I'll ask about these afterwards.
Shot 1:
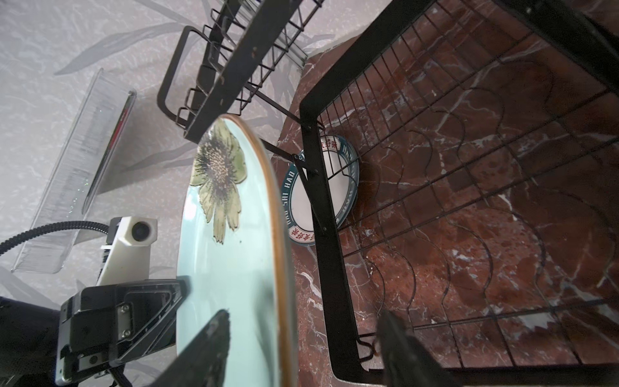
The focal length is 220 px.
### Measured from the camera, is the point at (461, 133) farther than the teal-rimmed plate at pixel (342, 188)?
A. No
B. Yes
A.

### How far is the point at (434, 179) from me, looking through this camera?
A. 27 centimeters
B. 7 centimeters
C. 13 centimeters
A.

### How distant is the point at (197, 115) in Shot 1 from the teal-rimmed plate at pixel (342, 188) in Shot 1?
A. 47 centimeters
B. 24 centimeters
B.

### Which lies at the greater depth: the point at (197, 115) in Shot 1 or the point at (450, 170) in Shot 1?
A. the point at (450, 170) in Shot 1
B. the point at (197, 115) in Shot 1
A.

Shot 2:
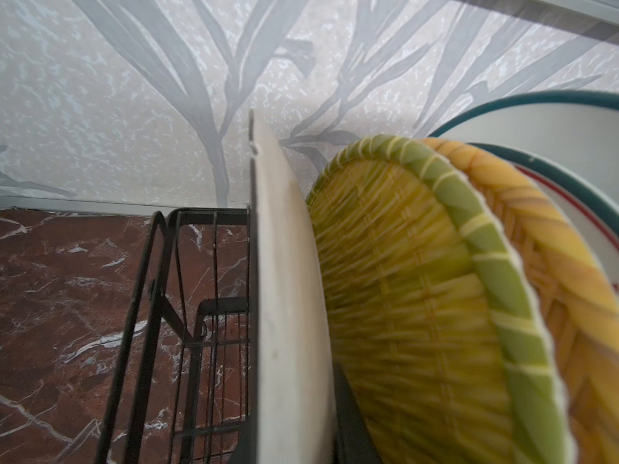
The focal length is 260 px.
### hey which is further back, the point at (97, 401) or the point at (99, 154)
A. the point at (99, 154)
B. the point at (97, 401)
A.

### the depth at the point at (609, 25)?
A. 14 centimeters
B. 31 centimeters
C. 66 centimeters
B.

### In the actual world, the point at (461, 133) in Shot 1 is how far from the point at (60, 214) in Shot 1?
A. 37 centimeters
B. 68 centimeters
B.

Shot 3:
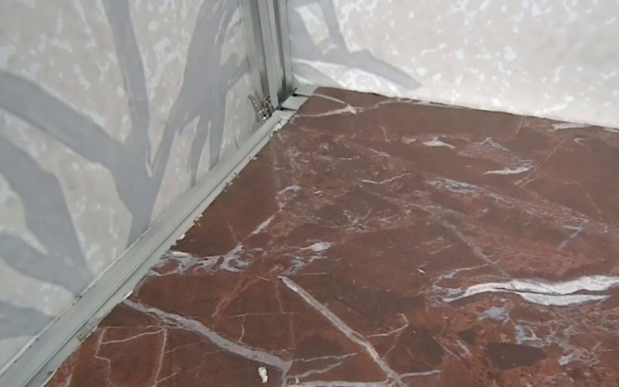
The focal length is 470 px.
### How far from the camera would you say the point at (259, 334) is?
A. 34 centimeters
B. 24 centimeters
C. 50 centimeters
B.

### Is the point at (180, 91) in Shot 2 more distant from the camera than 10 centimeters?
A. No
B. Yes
B.

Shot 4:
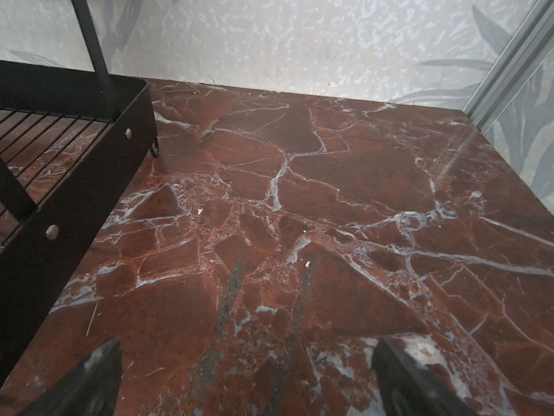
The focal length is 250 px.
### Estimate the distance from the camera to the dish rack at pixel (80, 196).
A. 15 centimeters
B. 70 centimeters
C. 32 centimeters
A.

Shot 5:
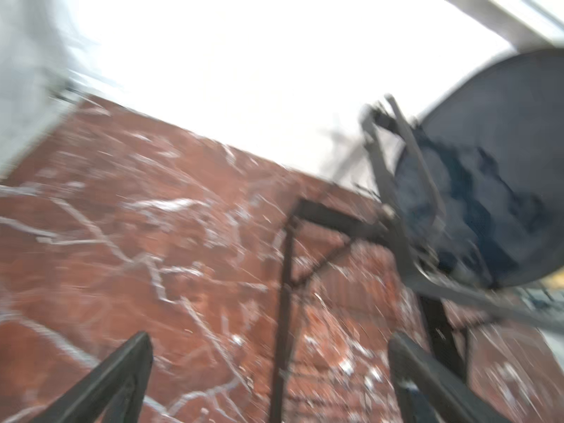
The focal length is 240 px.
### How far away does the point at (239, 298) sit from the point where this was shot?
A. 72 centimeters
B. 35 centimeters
B.

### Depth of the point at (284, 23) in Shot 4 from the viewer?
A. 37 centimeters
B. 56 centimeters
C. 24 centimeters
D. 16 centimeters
A.

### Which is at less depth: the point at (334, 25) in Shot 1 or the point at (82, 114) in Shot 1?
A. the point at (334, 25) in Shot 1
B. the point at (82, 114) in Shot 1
B.

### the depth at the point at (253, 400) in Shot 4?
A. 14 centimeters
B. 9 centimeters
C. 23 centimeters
A.

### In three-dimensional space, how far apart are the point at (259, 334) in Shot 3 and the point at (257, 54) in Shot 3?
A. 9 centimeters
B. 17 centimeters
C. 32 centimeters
C.

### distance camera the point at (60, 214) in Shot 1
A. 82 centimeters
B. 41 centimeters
B.

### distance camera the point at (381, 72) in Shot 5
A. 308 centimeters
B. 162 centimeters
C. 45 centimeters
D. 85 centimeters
C.

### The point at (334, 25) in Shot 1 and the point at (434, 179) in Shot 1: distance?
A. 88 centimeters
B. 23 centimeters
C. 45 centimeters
C.

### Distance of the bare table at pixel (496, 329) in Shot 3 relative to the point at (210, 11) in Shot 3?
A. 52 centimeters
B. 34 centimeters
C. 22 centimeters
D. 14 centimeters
B.

